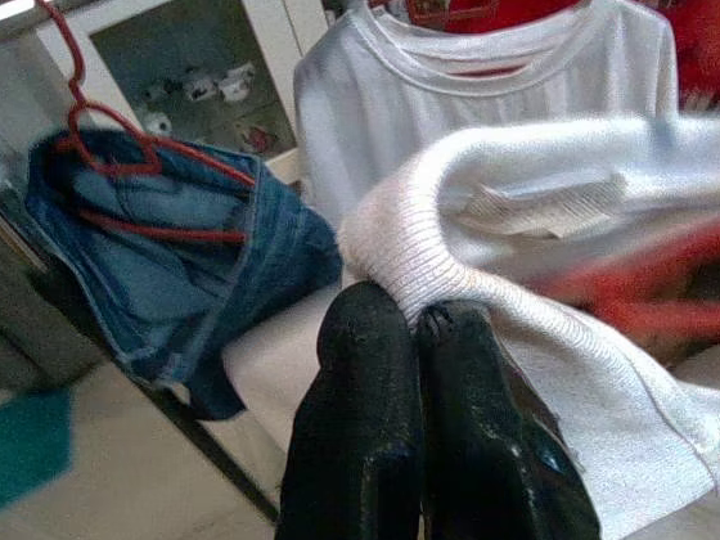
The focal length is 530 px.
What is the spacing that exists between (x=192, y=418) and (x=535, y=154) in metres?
0.52

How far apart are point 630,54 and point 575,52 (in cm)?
4.7

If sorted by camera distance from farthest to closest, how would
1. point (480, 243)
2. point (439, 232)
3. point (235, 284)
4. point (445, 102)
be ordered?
point (445, 102)
point (235, 284)
point (480, 243)
point (439, 232)

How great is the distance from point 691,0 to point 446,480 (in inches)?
25.92

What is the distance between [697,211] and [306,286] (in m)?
0.33

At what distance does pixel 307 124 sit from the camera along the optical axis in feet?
1.88

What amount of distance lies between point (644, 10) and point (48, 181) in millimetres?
533

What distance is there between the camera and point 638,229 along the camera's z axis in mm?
125

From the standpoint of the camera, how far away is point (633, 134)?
0.368 feet

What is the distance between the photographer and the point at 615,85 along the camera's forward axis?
1.557 ft

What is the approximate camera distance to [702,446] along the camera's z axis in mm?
110

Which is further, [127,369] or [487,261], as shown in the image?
[127,369]

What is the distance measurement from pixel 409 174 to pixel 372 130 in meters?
0.48

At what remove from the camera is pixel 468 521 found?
2.47 inches

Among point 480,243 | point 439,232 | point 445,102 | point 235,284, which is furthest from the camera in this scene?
point 445,102

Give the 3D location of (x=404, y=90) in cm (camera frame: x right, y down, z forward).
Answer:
(4.4, -18.1, 52.0)

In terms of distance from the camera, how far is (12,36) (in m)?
0.34

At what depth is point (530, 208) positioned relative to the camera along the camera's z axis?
110mm

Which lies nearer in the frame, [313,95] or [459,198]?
[459,198]

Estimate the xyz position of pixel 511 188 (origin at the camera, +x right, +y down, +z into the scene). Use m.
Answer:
(0.031, -0.017, 0.106)

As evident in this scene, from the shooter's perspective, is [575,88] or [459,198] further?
[575,88]

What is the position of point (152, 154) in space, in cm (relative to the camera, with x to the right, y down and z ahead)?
(-16.9, -9.3, 41.8)

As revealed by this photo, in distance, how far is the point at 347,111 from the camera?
0.55 metres
